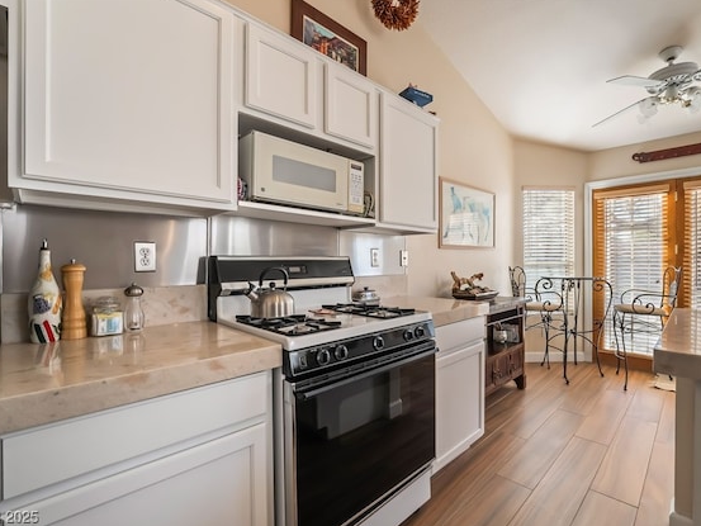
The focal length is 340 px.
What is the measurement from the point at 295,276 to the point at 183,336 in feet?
2.14

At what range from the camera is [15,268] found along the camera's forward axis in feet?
4.00

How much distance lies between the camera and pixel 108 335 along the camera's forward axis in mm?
1289

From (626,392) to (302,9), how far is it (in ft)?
13.3

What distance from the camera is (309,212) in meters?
1.66

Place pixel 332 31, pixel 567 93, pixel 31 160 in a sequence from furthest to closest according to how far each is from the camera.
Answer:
pixel 567 93 → pixel 332 31 → pixel 31 160

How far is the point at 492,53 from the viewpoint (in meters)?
2.80

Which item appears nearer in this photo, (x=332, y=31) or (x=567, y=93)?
(x=332, y=31)

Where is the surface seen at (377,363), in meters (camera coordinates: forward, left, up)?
(1.37, -0.11, -0.40)

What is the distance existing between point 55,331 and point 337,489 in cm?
111

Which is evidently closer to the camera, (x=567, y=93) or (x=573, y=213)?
(x=567, y=93)

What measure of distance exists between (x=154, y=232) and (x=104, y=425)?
861mm

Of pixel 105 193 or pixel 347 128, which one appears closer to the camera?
pixel 105 193

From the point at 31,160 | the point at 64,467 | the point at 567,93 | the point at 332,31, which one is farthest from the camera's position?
the point at 567,93

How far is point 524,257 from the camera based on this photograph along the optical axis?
13.4 ft

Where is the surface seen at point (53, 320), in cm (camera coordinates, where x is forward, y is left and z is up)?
(120, 98, -19)

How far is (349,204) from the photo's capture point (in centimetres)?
183

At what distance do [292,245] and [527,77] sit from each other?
266 centimetres

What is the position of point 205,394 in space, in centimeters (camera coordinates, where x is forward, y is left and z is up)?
(97, 40, -37)

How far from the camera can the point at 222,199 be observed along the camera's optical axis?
1.37 meters

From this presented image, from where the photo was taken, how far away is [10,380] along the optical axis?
0.82 meters

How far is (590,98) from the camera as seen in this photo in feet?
9.91

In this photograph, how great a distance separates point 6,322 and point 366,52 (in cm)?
233
